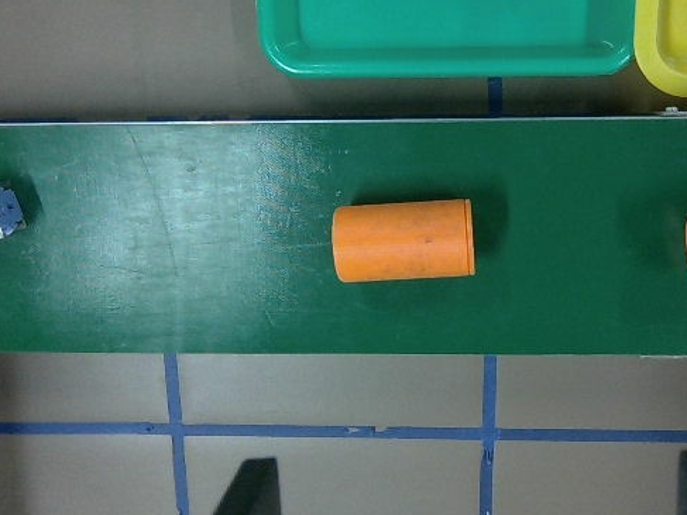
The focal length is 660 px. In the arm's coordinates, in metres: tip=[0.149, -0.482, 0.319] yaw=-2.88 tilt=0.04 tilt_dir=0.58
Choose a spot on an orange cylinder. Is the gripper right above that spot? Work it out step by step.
Orange cylinder: pixel (402, 240)
Going straight down, the gripper lands at: (462, 273)
Error right in the image ≈ -0.034 m
Error up in the image ≈ 0.027 m
Image right, in the arm's axes = (cos(yaw), sin(yaw)) = (cos(-2.88), sin(-2.88)) = (-0.966, -0.259)
Image up, in the arm's axes = (-sin(yaw), cos(yaw)) = (0.259, -0.966)
Move = error right × image right + error up × image up = -0.034 × (-0.966, -0.259) + 0.027 × (0.259, -0.966) = (0.040, -0.017) m
New position = tip + move = (0.149, -0.482) + (0.040, -0.017) = (0.189, -0.499) m
Distance to move = √(0.040² + (-0.017)²) = 0.043 m
Lined up (within 0.02 m)? 0.043 ≥ 0.02, so no
